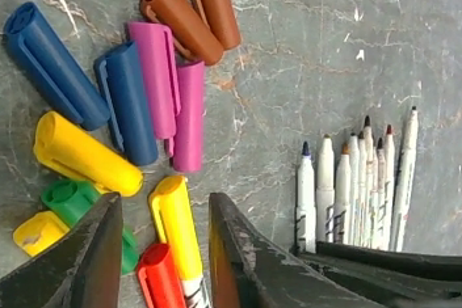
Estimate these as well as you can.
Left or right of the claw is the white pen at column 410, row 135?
Right.
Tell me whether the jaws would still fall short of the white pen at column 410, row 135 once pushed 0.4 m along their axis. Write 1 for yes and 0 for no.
0
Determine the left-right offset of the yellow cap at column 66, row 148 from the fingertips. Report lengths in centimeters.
Left 2.9 cm.
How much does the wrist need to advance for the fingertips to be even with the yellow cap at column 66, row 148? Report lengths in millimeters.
13 mm.
